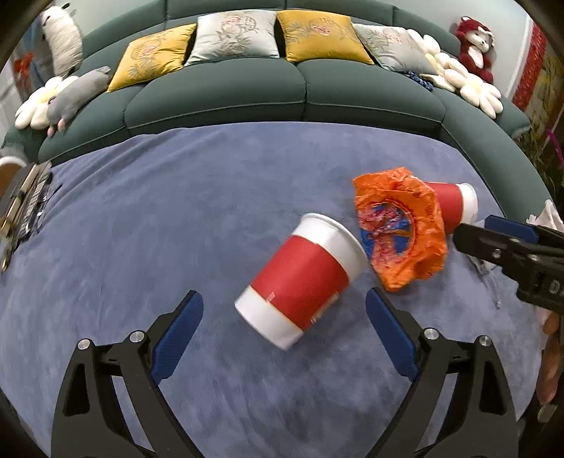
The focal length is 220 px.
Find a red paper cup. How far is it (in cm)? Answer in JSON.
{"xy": [322, 258], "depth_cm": 13.8}
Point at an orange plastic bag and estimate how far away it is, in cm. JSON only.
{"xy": [400, 220], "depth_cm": 19.3}
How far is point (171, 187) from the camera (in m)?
0.252
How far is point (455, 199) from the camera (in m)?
0.182
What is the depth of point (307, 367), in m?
0.151
